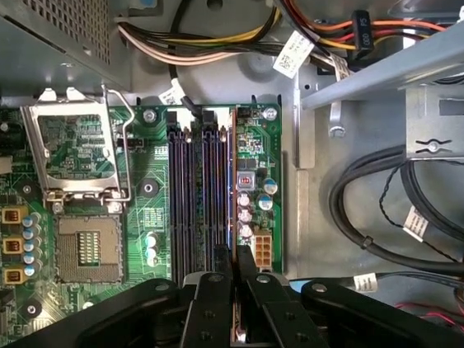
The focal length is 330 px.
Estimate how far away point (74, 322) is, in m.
0.08
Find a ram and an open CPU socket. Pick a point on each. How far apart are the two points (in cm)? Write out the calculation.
Ram: at (233, 199), depth ≈ 19.1 cm
Open CPU socket: at (86, 250), depth ≈ 20.0 cm
Difference in the image plane ≈ 9.6 cm
Depth difference = 20.0 − 19.1 = 0.9 cm
Distance = √(difference in the image plane² + depth difference²) = √(9.6² + 0.9²) = 9.6 cm
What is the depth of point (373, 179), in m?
0.21
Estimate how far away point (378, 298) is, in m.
0.21
